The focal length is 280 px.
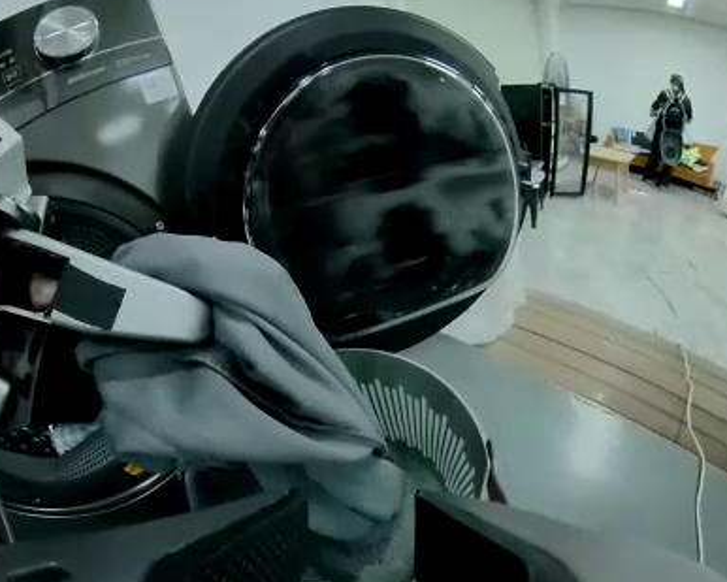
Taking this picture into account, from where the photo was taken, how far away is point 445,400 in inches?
12.81

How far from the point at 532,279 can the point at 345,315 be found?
147.9 centimetres

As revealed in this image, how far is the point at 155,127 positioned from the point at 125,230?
0.120 metres

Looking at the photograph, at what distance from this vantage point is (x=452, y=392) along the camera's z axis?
11.93 inches

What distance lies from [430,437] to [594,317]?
3.361 ft

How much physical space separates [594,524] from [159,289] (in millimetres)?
689

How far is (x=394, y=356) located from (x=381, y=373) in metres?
0.050

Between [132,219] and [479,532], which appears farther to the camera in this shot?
[132,219]

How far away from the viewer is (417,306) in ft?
1.237

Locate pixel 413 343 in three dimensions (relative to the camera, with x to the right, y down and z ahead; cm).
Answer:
(8.8, 9.1, 48.8)

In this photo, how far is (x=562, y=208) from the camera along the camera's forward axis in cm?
234.0

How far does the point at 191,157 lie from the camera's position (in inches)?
10.04

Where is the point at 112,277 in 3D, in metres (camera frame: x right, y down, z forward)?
(-0.089, -0.009, 0.084)

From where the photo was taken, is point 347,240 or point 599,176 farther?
point 599,176

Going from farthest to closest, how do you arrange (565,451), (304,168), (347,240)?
(565,451), (347,240), (304,168)

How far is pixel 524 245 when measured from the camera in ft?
6.014

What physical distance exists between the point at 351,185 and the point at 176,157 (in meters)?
0.206

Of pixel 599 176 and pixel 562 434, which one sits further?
pixel 599 176

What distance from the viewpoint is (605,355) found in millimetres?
768

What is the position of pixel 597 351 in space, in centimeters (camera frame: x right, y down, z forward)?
(79.1, 16.4, 78.6)

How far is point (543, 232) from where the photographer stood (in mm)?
1972

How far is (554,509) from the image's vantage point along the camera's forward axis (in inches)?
14.42

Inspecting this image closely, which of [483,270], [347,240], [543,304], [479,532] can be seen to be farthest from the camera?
[543,304]
